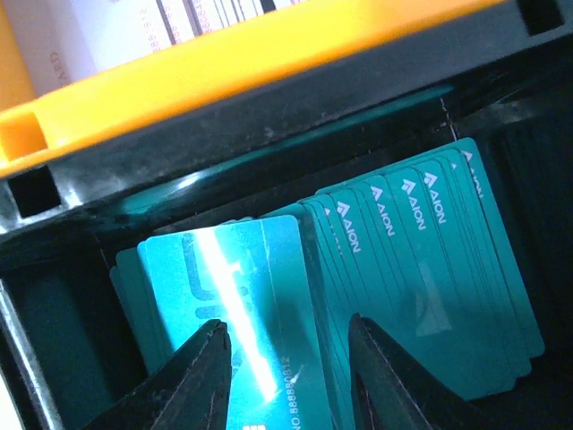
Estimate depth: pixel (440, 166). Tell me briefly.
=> Maybe 4.8 in.
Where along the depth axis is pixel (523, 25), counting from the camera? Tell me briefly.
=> Close to 2.4 in.
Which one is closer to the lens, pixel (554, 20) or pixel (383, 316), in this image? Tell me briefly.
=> Pixel (554, 20), I think.
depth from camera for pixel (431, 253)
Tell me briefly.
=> I'd estimate 4.9 in.
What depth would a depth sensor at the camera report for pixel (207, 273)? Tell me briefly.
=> 4.7 in.
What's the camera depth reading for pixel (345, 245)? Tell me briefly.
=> 4.8 in from the camera.
